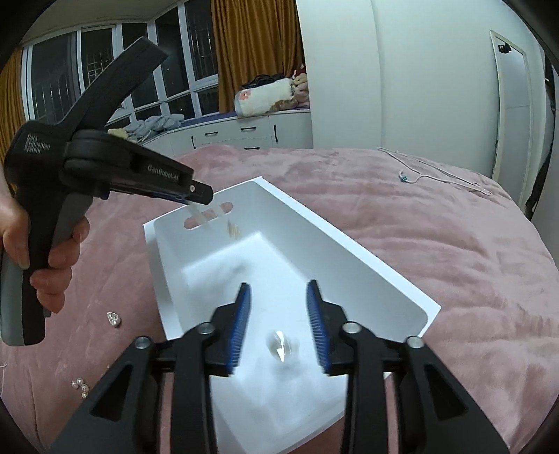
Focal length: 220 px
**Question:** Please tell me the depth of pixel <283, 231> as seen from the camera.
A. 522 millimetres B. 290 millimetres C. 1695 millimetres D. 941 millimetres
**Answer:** B. 290 millimetres

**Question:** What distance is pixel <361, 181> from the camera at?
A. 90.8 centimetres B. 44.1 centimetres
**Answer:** B. 44.1 centimetres

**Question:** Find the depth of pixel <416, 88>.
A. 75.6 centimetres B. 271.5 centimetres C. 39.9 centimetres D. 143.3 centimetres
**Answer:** A. 75.6 centimetres

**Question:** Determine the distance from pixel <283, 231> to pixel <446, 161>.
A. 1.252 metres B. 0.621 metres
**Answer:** A. 1.252 metres

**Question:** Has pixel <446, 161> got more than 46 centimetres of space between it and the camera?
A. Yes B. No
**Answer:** A. Yes

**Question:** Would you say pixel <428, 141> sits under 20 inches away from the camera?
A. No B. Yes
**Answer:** A. No

